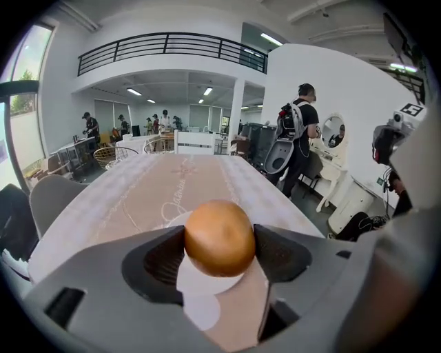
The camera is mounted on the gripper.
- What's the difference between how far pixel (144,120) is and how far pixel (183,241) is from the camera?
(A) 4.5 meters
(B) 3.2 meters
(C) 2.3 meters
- A
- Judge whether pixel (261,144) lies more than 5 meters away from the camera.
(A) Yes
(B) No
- B
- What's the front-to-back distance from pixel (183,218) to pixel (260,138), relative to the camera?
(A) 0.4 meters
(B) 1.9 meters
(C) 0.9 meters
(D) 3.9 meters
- B
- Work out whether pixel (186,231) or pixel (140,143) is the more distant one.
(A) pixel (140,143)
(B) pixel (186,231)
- A
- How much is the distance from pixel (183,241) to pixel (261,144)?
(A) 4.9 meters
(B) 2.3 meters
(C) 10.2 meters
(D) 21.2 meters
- B
